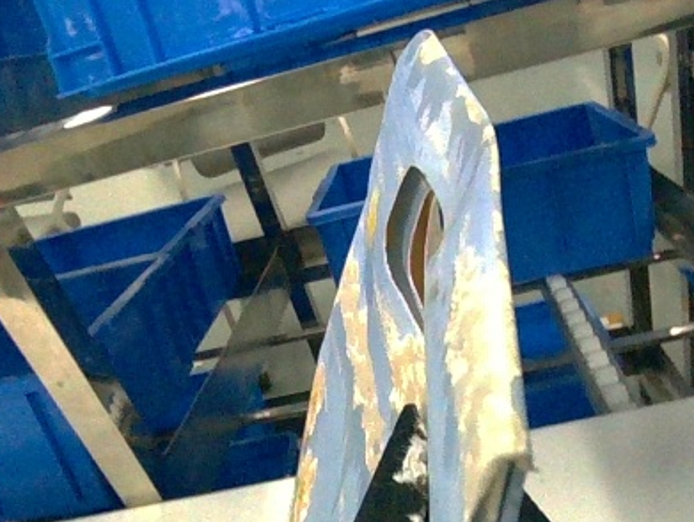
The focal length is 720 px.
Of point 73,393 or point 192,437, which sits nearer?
point 73,393

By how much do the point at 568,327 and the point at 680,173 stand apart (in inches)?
16.93

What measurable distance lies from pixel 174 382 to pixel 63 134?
0.545 m

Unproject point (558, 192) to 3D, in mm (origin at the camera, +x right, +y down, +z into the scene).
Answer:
(280, -90, 945)

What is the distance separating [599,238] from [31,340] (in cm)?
72.0

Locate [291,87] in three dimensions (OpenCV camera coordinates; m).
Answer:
(-0.034, -0.109, 0.452)

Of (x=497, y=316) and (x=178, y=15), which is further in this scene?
(x=178, y=15)

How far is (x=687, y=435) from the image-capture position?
55.5 centimetres

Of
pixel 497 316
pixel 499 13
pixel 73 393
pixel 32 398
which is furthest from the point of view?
pixel 32 398

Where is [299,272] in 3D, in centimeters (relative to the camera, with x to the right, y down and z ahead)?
(-8.6, 2.2, 129.7)

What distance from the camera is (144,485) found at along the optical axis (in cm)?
65.4

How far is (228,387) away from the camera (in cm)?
90.6

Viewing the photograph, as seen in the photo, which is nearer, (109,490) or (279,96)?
(279,96)

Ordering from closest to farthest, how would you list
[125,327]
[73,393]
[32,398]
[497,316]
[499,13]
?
1. [497,316]
2. [499,13]
3. [73,393]
4. [32,398]
5. [125,327]

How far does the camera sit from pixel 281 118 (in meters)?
0.463

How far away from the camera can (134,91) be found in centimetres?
49.2

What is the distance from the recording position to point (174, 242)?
3.444 ft

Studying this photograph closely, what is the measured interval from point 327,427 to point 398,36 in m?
0.336

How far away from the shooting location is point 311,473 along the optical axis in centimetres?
16.6

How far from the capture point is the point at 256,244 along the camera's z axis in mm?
1295

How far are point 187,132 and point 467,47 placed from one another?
7.32 inches

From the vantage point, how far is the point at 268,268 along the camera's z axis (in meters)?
1.182

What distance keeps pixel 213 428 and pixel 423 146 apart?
0.759m
